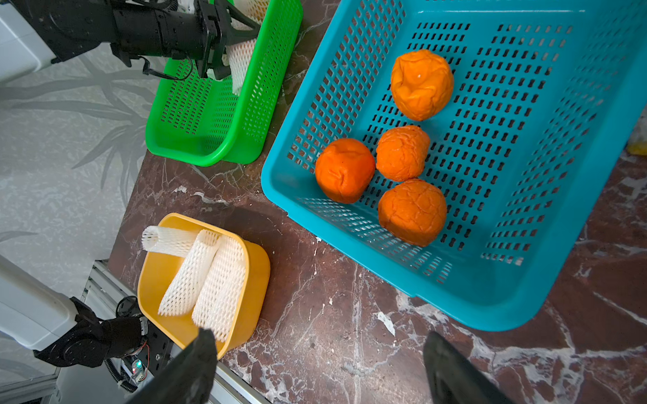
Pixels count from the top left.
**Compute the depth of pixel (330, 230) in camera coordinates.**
Depth: 8.7 inches.

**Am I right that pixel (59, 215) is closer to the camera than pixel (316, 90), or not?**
No

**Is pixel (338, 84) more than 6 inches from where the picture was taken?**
Yes

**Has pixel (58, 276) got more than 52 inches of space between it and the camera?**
No

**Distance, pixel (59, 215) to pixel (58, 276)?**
Roughly 5.8 inches.

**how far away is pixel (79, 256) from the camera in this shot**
23.6 inches.

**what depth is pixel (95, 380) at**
Roughly 19.7 inches.

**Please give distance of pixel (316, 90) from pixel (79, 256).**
They're about 29.6 inches apart.

